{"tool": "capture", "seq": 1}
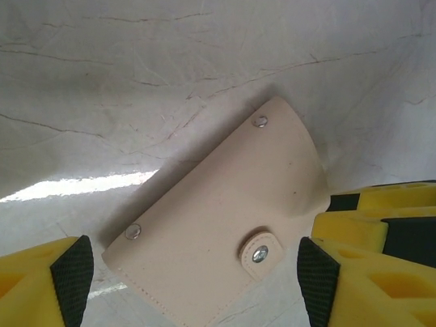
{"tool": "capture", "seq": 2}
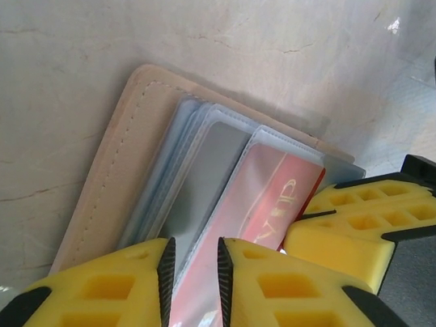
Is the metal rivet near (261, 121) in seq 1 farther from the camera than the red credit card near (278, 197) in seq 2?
Yep
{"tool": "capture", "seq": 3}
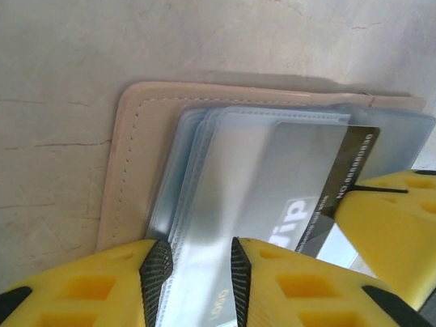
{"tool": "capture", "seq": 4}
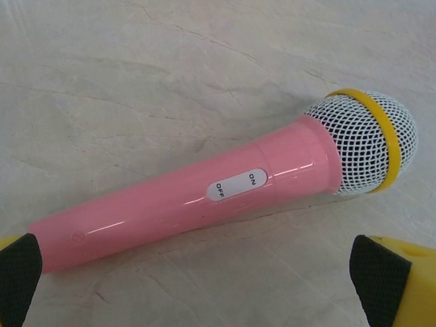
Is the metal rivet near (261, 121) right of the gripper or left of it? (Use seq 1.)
right
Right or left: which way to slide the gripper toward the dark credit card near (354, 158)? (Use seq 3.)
right
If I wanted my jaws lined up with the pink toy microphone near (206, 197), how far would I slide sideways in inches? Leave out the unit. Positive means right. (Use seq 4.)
+0.2
